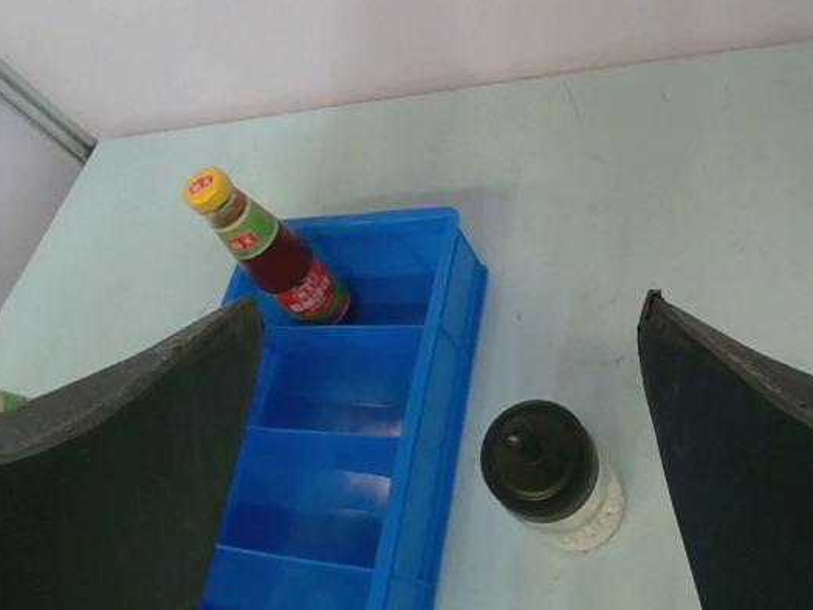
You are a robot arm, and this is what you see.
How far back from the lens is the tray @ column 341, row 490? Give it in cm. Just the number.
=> 50.3
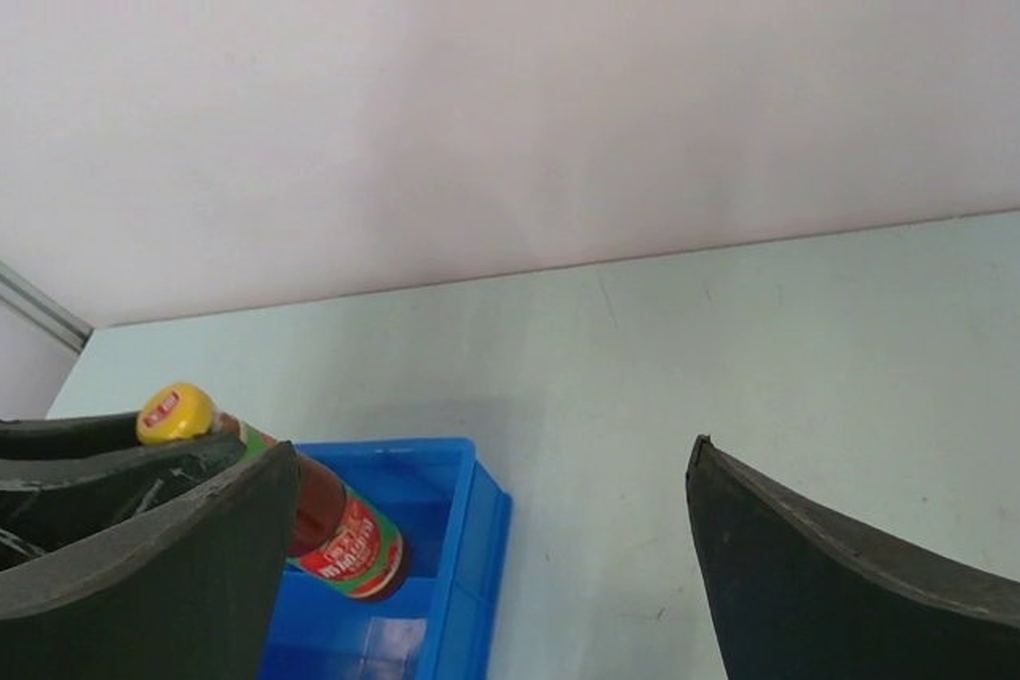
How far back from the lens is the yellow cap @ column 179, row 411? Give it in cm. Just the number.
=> 29.5
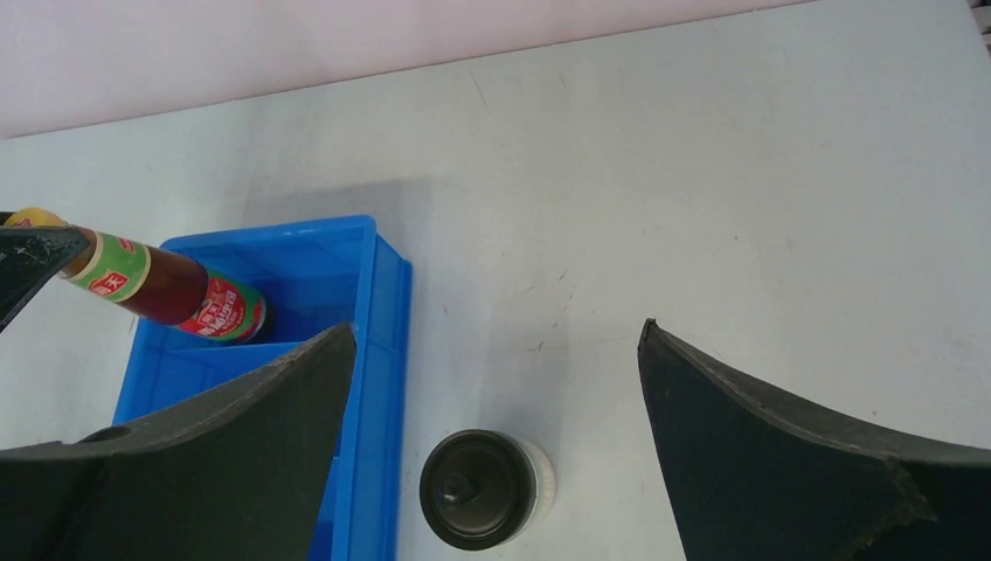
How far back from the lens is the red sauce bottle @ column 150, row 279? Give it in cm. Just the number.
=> 32.9
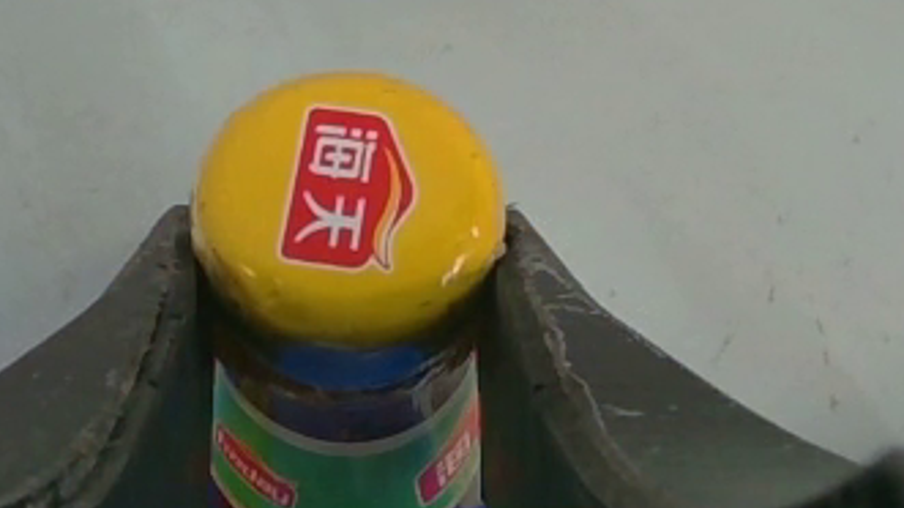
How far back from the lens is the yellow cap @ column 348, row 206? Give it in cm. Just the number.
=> 11.9
